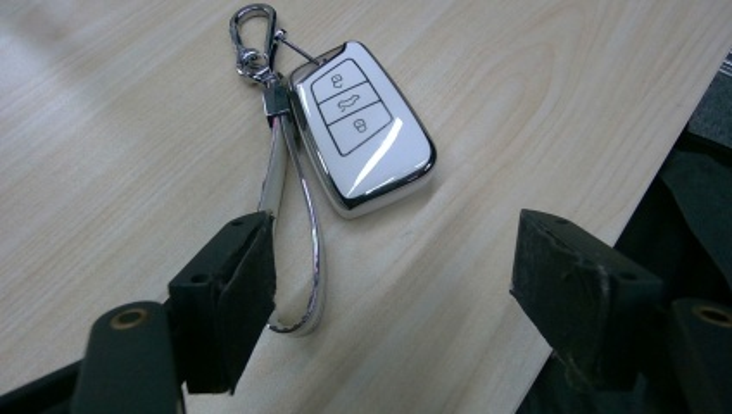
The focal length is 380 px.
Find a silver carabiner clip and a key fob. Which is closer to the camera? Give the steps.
Silver carabiner clip: pixel (254, 62), depth ≈ 15.8 cm
Key fob: pixel (370, 149), depth ≈ 12.9 cm
Compare the depths: 12.9 < 15.8
Closer: key fob
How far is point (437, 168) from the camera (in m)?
0.138
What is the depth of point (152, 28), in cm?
17.2
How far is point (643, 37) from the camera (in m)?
0.163
